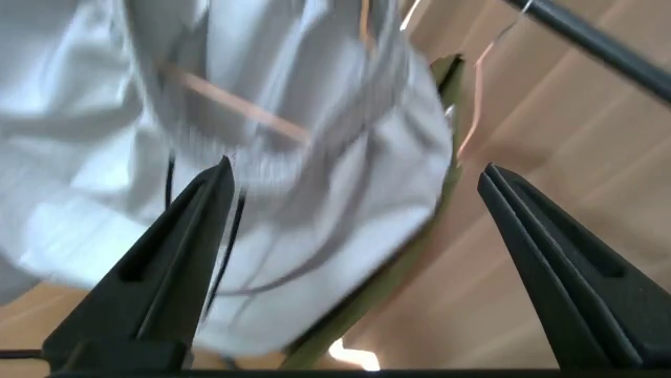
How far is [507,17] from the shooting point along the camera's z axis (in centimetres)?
53.6

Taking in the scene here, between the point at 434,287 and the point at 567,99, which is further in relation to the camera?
the point at 434,287

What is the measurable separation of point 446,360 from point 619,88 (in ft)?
2.634

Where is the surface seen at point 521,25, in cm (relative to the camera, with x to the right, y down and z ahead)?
(29.3, -25.7, 52.9)

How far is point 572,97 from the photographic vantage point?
0.537 m

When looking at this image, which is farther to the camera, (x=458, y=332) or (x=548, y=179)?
(x=458, y=332)

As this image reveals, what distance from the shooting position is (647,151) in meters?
0.522

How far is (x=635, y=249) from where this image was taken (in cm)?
59.6

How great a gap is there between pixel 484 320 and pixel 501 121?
505mm

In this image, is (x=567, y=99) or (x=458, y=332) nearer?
(x=567, y=99)

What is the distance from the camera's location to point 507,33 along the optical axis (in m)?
0.544

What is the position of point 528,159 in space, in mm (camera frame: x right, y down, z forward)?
(355, -58, 619)

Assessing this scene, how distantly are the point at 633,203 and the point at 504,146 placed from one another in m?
0.219

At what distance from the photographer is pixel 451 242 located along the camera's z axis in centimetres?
80.0

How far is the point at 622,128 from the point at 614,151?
3.9 centimetres

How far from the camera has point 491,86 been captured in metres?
0.595

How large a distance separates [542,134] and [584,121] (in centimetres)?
6.2

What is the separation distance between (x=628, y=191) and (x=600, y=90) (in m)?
0.179

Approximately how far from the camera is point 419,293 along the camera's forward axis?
3.043 ft

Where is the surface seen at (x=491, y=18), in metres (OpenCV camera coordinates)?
(0.254, -0.276, 0.546)

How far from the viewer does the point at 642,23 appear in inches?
17.85
